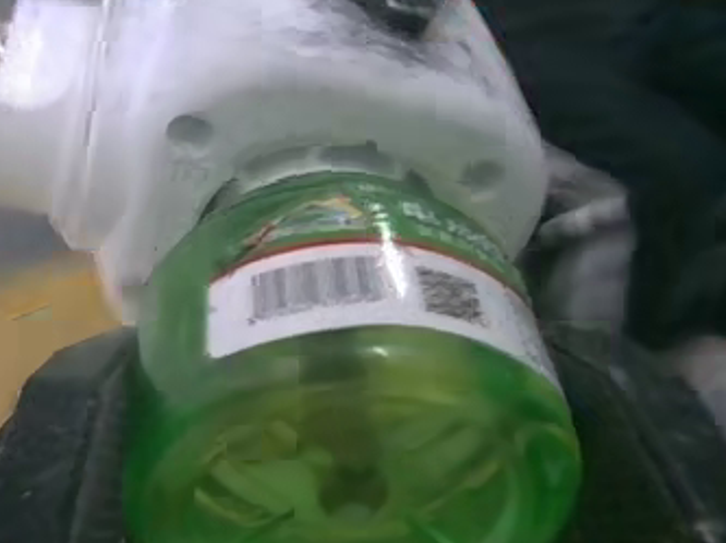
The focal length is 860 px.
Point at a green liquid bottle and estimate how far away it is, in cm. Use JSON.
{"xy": [356, 454], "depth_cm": 7.5}
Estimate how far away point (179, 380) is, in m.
0.07
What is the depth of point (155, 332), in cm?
8.3
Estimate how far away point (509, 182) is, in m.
0.10
